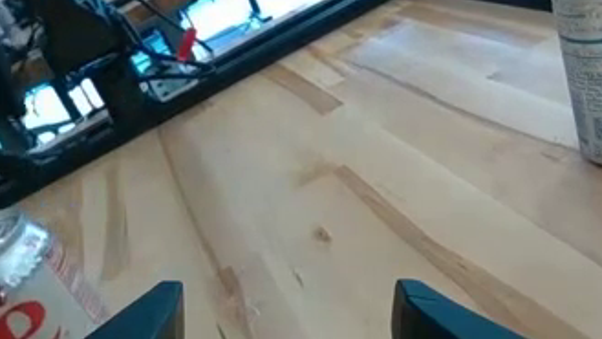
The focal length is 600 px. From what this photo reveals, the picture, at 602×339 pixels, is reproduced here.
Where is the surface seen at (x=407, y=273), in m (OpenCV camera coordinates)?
(0.057, 0.057, 0.330)

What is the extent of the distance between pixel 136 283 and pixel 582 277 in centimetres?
29.1

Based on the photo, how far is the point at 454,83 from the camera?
1.645 ft

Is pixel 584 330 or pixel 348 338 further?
pixel 348 338

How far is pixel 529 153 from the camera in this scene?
0.38 m

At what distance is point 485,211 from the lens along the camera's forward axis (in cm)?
35.1

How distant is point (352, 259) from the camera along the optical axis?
1.174 ft

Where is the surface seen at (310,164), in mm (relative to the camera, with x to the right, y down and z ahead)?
(6, -4, 480)

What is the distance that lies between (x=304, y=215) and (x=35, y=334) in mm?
204

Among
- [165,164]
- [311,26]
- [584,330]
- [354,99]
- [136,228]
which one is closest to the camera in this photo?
[584,330]

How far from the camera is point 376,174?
1.408 feet

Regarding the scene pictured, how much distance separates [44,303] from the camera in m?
0.27

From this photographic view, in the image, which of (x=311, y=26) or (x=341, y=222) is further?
(x=311, y=26)

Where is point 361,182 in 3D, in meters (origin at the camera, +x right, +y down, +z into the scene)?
(0.041, 0.010, 0.427)

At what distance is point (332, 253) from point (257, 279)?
1.99 inches

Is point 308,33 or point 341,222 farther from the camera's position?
point 308,33

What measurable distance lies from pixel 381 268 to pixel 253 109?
325mm

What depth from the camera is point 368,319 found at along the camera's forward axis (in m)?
0.31

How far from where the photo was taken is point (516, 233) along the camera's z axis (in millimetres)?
325

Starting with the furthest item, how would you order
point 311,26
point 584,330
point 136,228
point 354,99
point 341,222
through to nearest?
point 311,26 → point 354,99 → point 136,228 → point 341,222 → point 584,330

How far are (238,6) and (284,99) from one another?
352.0cm

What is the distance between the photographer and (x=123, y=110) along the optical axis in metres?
0.69

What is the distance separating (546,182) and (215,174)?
0.921 feet
